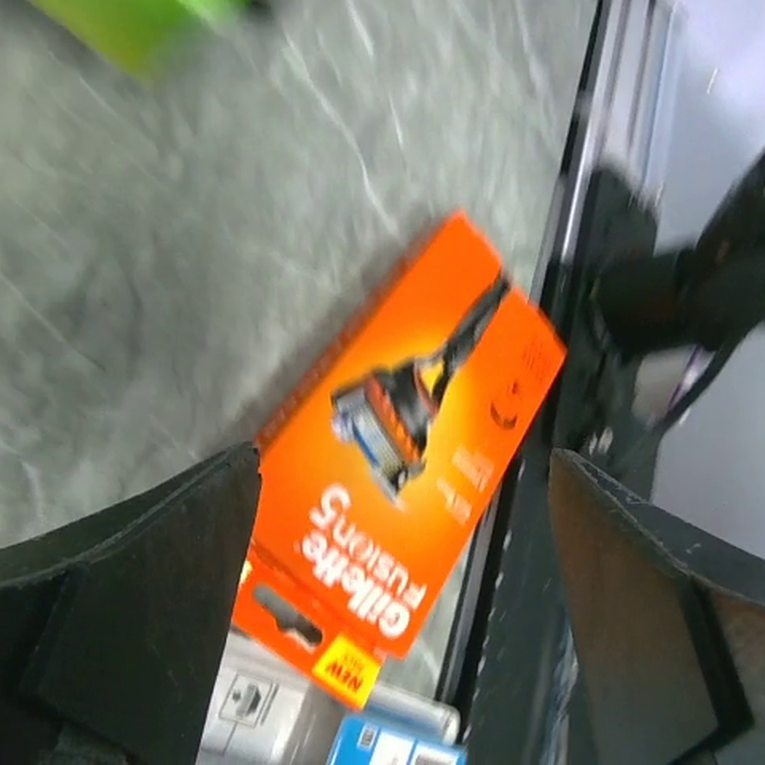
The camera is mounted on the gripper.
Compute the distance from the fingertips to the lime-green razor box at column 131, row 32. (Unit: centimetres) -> About 16.2 cm
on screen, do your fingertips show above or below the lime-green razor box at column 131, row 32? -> Below
